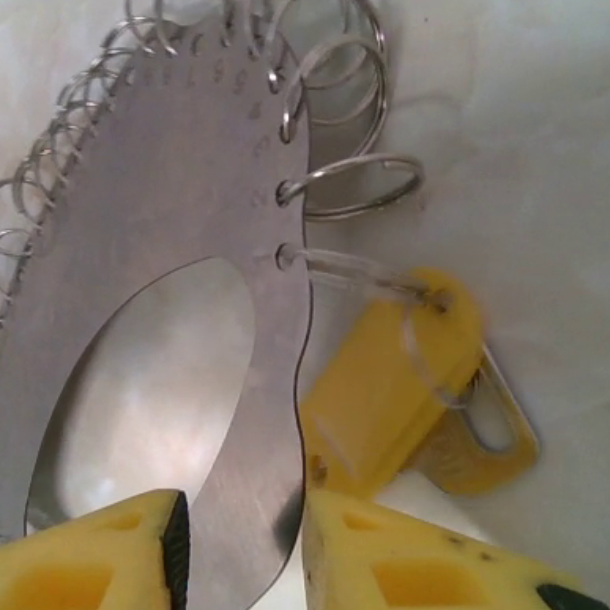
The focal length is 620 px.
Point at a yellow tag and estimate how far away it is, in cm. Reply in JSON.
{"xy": [371, 409], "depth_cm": 10.6}
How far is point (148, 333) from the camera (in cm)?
15.2
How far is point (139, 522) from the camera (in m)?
0.080
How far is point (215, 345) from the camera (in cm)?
13.6
